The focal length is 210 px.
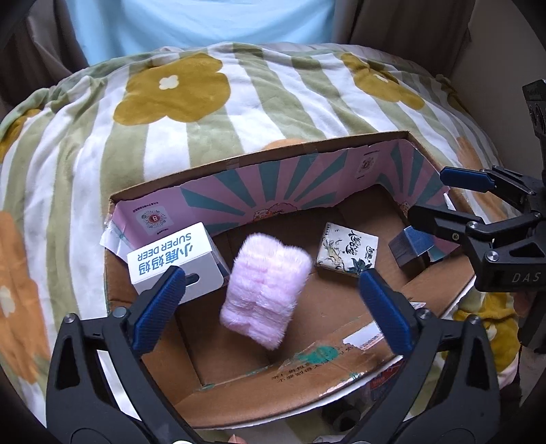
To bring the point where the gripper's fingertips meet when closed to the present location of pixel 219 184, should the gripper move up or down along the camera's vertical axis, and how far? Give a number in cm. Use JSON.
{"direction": "up", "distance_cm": 5.7}

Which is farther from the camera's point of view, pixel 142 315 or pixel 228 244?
pixel 228 244

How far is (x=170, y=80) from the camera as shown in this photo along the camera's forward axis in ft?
1.102

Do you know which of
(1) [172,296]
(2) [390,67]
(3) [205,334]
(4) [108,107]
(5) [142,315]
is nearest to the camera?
(5) [142,315]

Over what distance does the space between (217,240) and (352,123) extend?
29.9 cm

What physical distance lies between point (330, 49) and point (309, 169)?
1.930 feet

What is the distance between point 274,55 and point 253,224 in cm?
43.0

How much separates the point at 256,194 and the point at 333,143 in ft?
0.283

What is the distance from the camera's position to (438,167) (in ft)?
0.556

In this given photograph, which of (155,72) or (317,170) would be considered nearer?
(317,170)

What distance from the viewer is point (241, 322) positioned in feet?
0.455

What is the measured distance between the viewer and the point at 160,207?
16.4 centimetres

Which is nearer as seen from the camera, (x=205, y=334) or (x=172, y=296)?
(x=172, y=296)

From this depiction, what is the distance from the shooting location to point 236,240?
0.734ft

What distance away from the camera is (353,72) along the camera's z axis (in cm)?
42.6

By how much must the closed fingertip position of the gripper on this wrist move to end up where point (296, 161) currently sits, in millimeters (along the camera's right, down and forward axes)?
(22, -78, 49)

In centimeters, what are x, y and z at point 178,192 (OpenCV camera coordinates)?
(-7.7, -1.5, 16.2)

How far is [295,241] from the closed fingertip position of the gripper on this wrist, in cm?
10.2

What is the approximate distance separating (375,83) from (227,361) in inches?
24.34

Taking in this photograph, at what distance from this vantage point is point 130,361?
0.044 meters

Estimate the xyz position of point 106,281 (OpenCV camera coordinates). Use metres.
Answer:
(-0.113, 0.049, 0.105)

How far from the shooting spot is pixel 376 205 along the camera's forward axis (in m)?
0.254

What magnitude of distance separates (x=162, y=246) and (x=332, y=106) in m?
0.363

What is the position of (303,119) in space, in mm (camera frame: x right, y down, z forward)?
(53, -149, 317)

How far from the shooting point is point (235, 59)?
0.381m

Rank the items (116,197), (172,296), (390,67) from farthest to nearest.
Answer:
1. (390,67)
2. (116,197)
3. (172,296)

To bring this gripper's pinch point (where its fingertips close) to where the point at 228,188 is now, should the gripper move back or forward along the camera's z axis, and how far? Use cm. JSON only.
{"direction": "forward", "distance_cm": 4.9}
